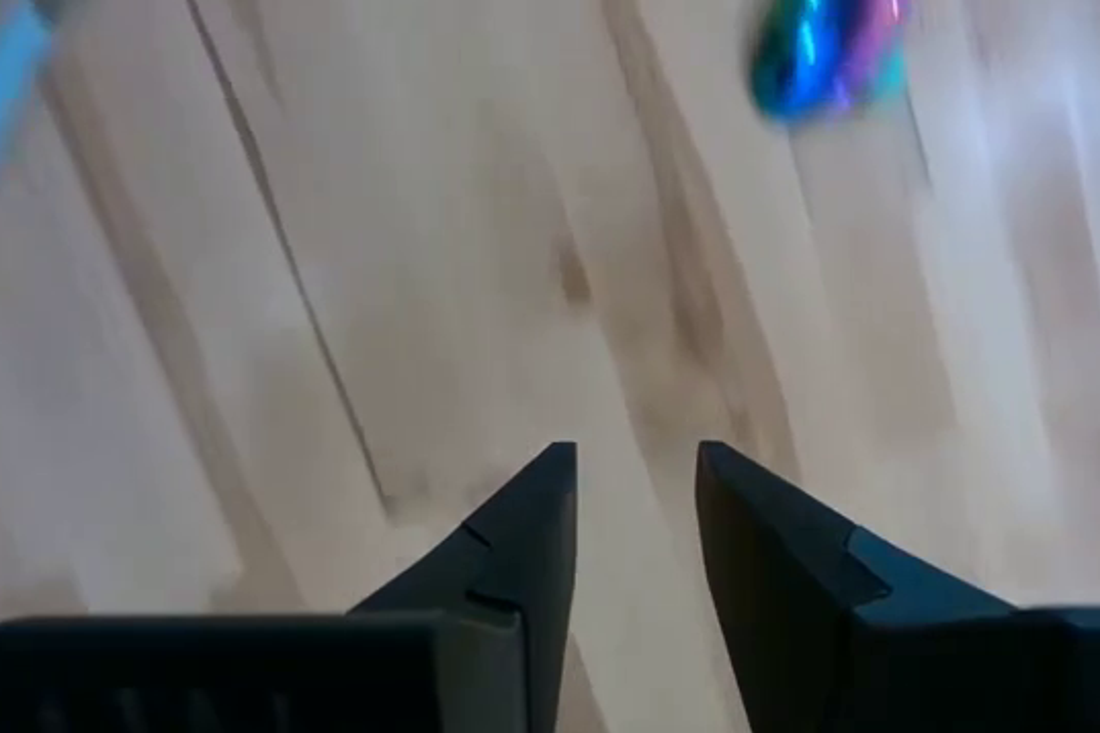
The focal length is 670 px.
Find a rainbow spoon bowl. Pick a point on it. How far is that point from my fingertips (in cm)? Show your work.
Where the fingertips would meet: at (655, 480), depth ~ 10.9 cm
Rainbow spoon bowl: at (818, 50), depth ~ 23.0 cm
Forward = object depth - fingertip depth = 23.0 - 10.9 = 12.1 cm
Right of the fingertips ~ 6.8 cm
Down from the fingertips ~ -12.8 cm
Distance = sqrt(forward**2 + right**2 + down**2) = sqrt(12.1**2 + 6.8**2 + (-12.8)**2) = 18.9 cm
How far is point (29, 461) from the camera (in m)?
0.19
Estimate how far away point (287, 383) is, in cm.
20.3
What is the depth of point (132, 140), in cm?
18.7
